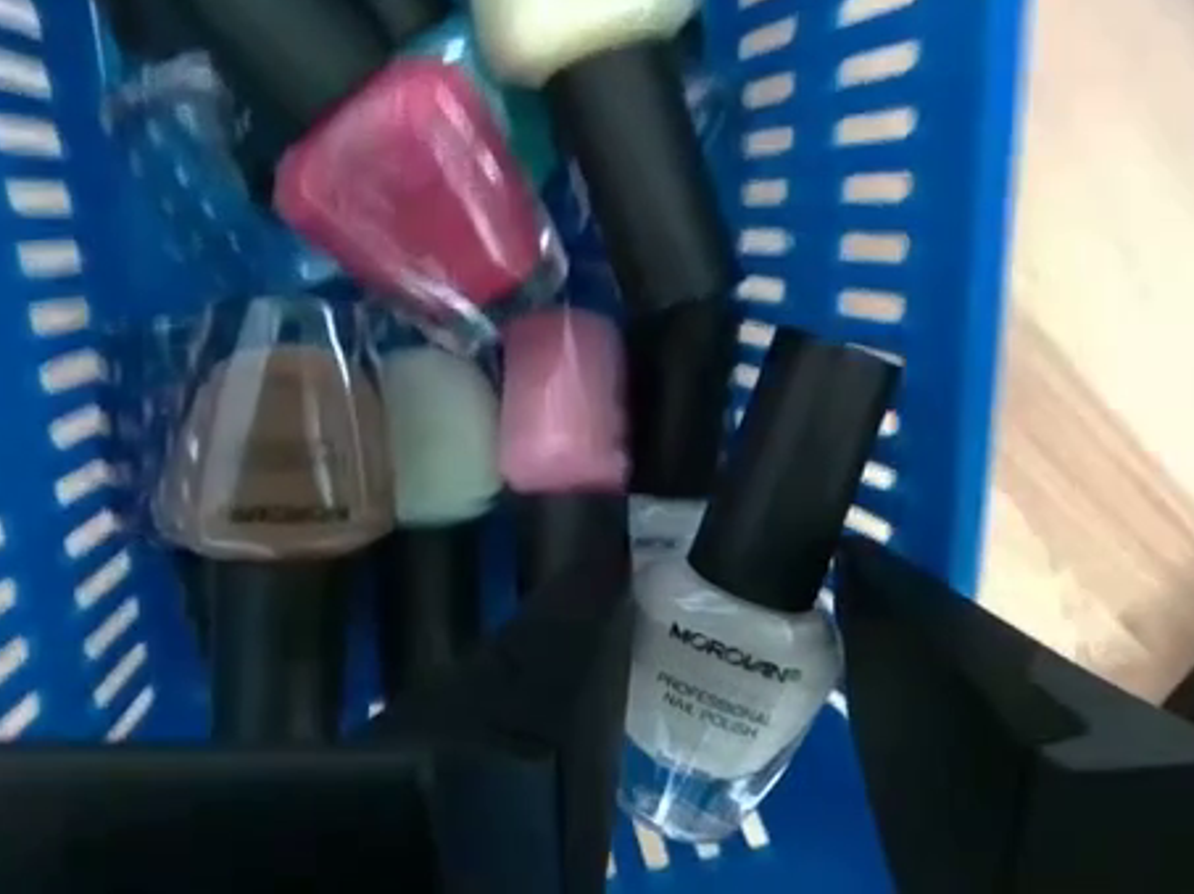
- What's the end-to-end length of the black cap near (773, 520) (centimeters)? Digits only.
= 3
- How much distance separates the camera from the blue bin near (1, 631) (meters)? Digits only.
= 0.09
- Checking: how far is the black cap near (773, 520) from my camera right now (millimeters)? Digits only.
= 97
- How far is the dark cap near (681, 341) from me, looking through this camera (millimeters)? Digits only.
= 109
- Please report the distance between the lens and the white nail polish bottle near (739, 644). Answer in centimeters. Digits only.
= 10
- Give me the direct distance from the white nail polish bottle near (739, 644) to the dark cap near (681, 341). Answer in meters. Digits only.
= 0.04
